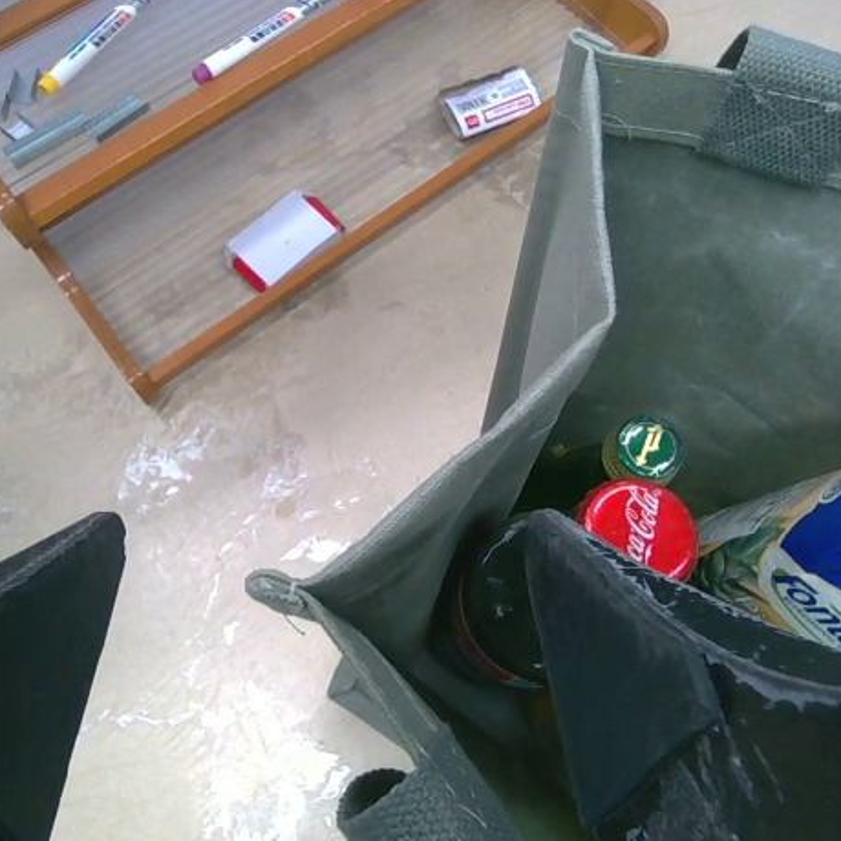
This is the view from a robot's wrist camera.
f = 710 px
**How far should you strafe to line up with the cola cap at pixel [640, 527], in centimeters? Number only. Count left as positive.**
-7.1

**Find the depth of the cola cap at pixel [640, 527]. Give it in centimeters. Number only.**
15.9

